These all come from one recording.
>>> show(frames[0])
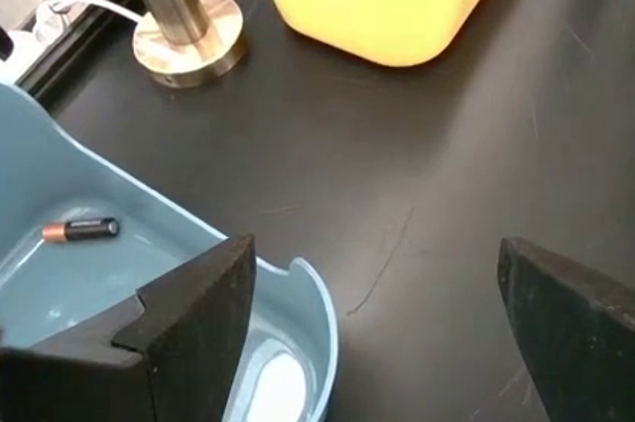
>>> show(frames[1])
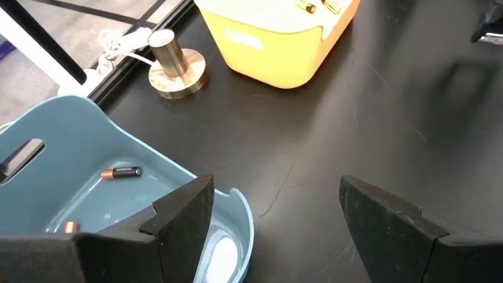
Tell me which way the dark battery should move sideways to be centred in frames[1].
right
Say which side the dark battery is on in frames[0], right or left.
left
